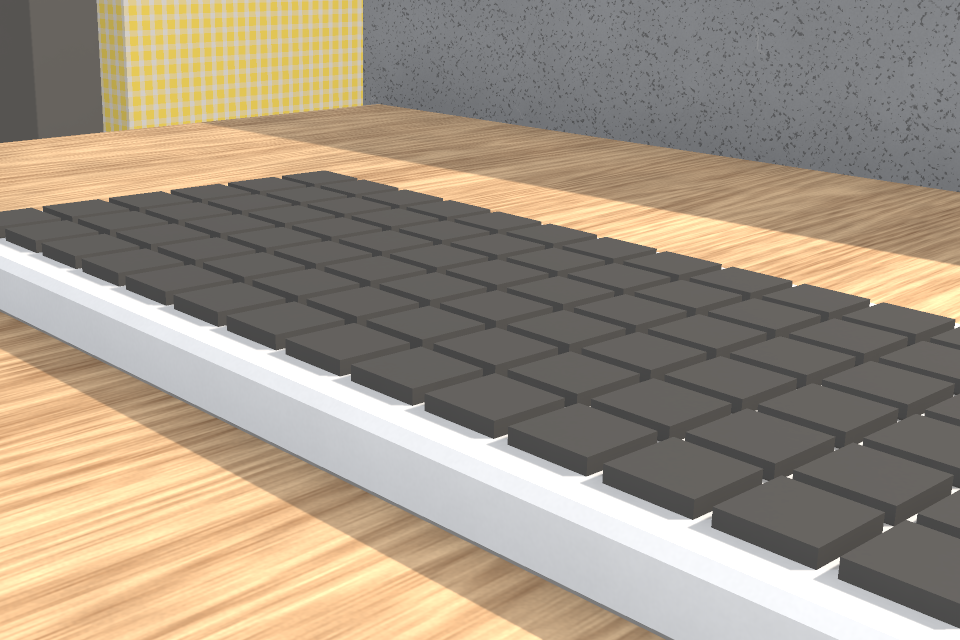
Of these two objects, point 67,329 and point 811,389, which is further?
point 67,329

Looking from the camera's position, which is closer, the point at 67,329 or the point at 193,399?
the point at 193,399

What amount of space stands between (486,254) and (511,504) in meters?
0.126

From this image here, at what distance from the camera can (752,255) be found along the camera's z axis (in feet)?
1.258

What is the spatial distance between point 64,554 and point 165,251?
12.0 centimetres

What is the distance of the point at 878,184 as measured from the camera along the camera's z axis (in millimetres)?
502

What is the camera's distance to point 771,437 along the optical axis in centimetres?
19.7

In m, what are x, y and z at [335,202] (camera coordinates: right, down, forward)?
(-0.039, -0.032, 0.356)

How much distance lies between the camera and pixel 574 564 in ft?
0.589

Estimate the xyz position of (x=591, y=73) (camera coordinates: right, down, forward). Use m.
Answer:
(0.051, -0.112, 0.594)

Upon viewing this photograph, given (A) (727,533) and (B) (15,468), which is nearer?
(A) (727,533)

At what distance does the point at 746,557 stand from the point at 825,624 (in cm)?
1.6

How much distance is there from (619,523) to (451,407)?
42 millimetres

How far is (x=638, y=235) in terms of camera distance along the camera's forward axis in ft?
1.328

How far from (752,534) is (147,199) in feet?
0.757

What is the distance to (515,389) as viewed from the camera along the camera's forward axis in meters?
0.214

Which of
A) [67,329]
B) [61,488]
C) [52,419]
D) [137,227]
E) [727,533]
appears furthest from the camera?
[137,227]

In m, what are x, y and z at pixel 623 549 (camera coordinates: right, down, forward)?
(0.019, 0.030, 0.172)

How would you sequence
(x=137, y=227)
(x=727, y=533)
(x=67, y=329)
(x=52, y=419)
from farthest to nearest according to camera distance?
1. (x=137, y=227)
2. (x=67, y=329)
3. (x=52, y=419)
4. (x=727, y=533)

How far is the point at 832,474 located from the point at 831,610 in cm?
3.5

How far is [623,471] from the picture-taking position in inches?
7.19

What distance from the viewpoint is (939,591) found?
151mm

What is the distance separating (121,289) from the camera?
277mm
